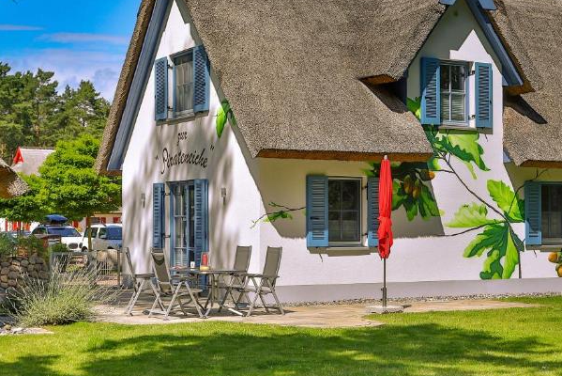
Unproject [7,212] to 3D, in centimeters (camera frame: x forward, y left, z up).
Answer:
(4142, 1177, -107)

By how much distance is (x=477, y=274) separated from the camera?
20.3 m

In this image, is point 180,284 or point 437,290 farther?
point 437,290

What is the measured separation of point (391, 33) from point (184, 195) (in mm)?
5421

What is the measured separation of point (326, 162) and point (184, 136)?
3510 mm

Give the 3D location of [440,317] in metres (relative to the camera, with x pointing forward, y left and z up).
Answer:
(15.84, -2.58, -2.09)

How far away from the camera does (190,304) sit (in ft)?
56.6

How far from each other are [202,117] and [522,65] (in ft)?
22.7

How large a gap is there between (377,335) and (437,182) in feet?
22.9

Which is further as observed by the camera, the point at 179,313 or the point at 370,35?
the point at 370,35

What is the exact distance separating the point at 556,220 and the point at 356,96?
5908 mm

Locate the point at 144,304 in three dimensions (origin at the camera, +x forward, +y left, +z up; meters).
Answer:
(18.57, 2.62, -2.23)

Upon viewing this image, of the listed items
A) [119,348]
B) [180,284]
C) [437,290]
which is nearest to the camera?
[119,348]

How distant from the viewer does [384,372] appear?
1029 centimetres

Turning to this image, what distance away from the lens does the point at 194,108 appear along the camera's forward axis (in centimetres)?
1982

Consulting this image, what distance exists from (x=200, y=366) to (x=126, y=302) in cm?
862

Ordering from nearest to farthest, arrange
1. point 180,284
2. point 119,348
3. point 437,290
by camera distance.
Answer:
point 119,348 < point 180,284 < point 437,290

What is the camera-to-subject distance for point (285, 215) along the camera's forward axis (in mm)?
18093

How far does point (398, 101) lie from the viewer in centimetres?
1958

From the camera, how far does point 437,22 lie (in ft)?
64.3

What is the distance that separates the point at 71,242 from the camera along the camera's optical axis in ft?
148

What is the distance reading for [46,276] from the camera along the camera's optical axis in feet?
68.7

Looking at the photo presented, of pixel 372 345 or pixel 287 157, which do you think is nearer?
pixel 372 345
